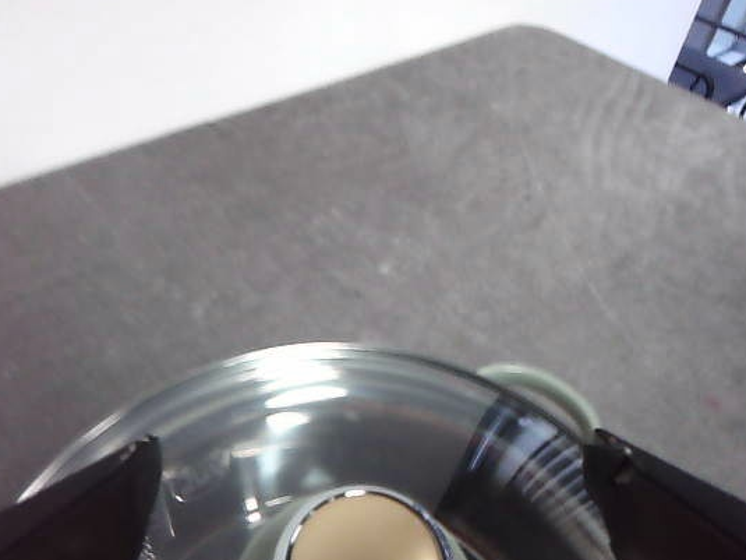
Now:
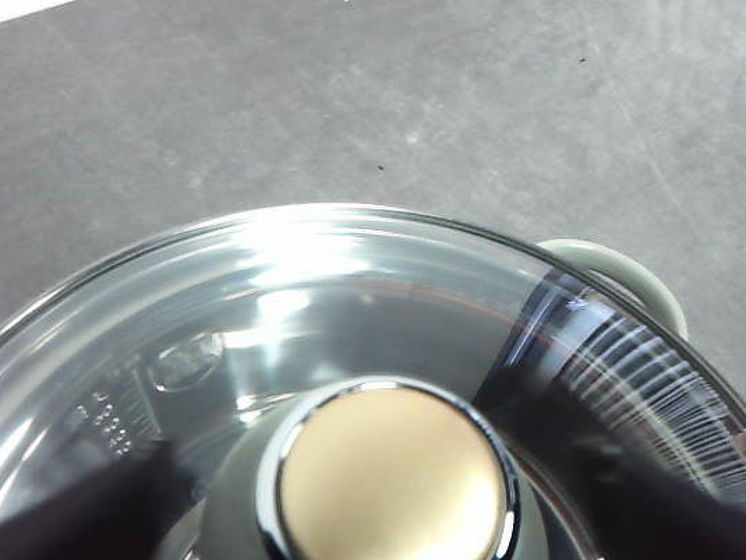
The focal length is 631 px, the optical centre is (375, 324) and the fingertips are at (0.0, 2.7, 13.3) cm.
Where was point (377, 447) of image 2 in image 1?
[356, 539]
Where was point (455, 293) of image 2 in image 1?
[418, 414]
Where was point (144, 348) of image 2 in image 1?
[168, 465]
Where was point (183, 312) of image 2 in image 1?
[200, 434]
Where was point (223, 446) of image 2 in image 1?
[235, 542]
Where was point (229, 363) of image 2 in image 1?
[236, 474]
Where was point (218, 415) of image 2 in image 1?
[225, 517]
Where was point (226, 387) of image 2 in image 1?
[233, 494]
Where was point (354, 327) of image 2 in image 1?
[341, 440]
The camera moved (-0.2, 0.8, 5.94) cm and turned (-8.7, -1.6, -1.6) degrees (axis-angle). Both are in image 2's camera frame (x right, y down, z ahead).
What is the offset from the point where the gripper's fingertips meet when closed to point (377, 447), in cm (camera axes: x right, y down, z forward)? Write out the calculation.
Match in image 1: (356, 539)
Lens distortion: small, but the point shifts too little to triangulate reliably
Estimated depth ≈ 11.5 cm
Right of the camera = (x − centre x) × depth ÷ focal length = (377 − 375) × 11.5 ÷ 631 = 0.0 cm
Down from the camera = (y − centre y) × depth ÷ focal length = (447 − 324) × 11.5 ÷ 631 = 2.2 cm
From the fingertips = (right, down, depth) − fingertips = (0.0, 2.2, 11.5) − (0.0, 2.7, 13.3) = (0.0, -0.5, -1.8) cm
Between the fingers? maybe
